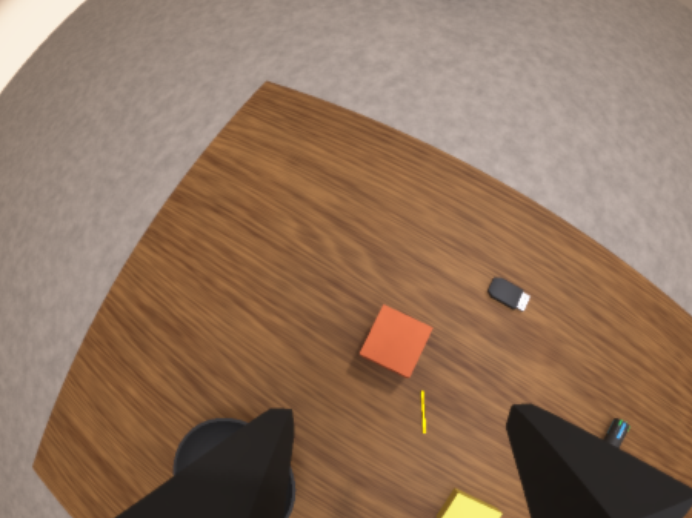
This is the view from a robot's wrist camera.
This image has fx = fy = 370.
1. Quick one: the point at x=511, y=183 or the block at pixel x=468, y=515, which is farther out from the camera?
Between the block at pixel x=468, y=515 and the point at x=511, y=183, the greater distance from the camera belongs to the point at x=511, y=183.
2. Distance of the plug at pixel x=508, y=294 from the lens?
Relative to the camera, the plug at pixel x=508, y=294 sits at a depth of 33.6 cm.
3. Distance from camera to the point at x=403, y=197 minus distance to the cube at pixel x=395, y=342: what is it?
From the camera, the point at x=403, y=197 is more distant than the cube at pixel x=395, y=342 by 9.2 cm.
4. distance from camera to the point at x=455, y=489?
Relative to the camera, the point at x=455, y=489 sits at a depth of 28.3 cm.
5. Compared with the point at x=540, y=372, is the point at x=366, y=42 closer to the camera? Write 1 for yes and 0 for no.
0
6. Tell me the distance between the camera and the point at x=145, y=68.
Along the camera's viewing axis, the point at x=145, y=68 is 188.7 cm out.
